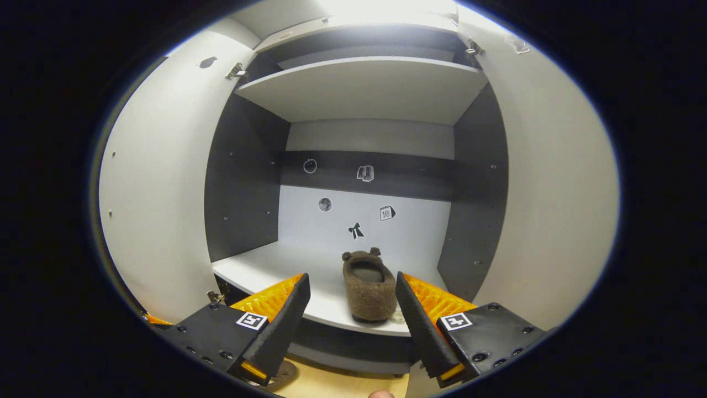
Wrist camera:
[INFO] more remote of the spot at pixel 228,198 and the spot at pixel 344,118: spot at pixel 344,118
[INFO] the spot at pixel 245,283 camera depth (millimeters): 258
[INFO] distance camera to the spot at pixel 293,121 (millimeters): 485
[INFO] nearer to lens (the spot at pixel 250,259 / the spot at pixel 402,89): spot at pixel 402,89
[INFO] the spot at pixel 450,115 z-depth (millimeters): 327
